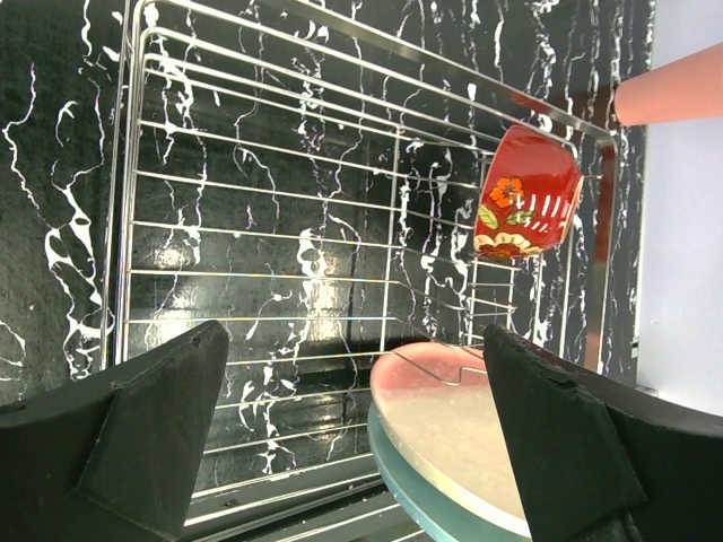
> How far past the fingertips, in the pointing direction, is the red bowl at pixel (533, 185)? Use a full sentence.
The along-axis distance from the fingertips to the red bowl at pixel (533, 185) works out to 18.8 cm.
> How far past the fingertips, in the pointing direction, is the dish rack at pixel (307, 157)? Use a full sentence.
The along-axis distance from the fingertips to the dish rack at pixel (307, 157) works out to 21.5 cm.
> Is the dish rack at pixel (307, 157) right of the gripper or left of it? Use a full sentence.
The side of the gripper that the dish rack at pixel (307, 157) is on is the left.
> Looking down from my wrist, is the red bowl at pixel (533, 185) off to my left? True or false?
false
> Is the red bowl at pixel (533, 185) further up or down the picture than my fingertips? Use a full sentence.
In the picture, the red bowl at pixel (533, 185) appears further up.
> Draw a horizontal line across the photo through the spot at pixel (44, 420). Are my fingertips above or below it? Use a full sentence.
The fingertips appear above the spot at pixel (44, 420) in the photo.
